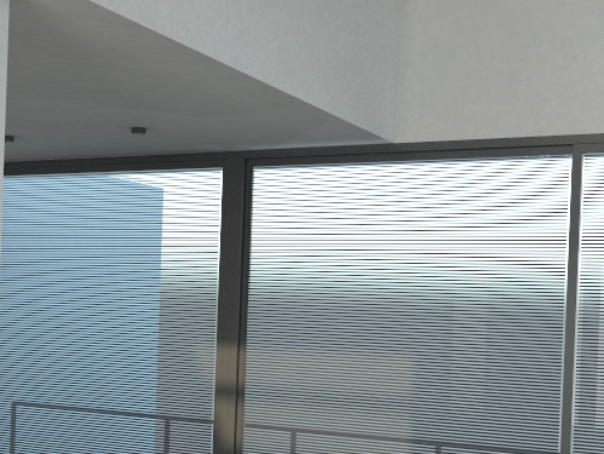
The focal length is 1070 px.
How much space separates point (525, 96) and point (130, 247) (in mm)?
2625

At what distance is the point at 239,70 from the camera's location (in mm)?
4506

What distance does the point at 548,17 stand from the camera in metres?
6.02

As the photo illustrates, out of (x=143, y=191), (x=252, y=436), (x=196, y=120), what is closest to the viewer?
(x=196, y=120)

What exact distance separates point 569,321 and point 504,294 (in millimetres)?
367

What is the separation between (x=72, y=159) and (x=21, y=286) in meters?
0.95

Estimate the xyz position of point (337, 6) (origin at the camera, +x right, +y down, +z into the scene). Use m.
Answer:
(0.16, -1.09, 5.49)

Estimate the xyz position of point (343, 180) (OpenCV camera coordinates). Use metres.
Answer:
(0.23, -0.26, 6.40)

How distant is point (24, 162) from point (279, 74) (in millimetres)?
3088

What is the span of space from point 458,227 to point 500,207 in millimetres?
246

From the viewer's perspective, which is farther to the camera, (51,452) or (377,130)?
(51,452)

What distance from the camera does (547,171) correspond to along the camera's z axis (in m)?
5.94

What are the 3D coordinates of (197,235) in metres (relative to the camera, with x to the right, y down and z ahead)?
(-0.66, 0.05, 6.78)

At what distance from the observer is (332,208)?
6419 mm

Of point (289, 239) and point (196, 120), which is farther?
point (289, 239)

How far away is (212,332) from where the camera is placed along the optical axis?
6656 mm

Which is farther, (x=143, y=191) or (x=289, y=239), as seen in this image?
(x=143, y=191)

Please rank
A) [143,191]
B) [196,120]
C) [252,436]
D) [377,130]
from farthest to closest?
[143,191] > [252,436] > [377,130] > [196,120]

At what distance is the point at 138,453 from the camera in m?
6.80

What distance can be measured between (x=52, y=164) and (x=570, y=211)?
11.2 ft

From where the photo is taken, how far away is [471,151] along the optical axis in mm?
6144

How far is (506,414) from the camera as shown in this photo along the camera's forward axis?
591 centimetres

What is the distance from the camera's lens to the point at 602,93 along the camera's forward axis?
588 centimetres
